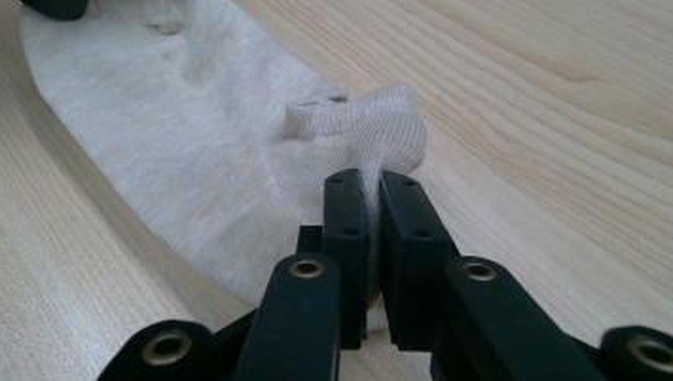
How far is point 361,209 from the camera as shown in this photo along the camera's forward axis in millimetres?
84

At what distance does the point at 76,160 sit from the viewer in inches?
6.38

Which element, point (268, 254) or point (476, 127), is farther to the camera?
point (476, 127)

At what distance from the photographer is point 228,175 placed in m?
0.131

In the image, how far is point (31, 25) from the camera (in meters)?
0.150

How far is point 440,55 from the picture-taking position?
7.94 inches

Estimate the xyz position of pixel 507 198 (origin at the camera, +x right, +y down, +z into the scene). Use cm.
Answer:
(6.6, 0.3, 15.9)

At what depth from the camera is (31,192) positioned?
0.504 feet

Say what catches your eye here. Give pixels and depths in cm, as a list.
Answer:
- sock [181, 143]: 14.4 cm

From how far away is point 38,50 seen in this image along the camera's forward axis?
0.150m

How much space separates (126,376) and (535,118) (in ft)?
0.596

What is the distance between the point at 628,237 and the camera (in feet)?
0.496

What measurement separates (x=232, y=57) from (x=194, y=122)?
2.8cm

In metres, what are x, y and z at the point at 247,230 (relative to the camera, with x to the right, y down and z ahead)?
(-0.025, 0.011, 0.117)

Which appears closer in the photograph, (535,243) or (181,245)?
(181,245)

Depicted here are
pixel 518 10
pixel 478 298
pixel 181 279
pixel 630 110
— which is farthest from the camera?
pixel 518 10

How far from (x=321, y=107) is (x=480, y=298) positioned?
67mm

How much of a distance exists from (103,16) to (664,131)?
237 millimetres
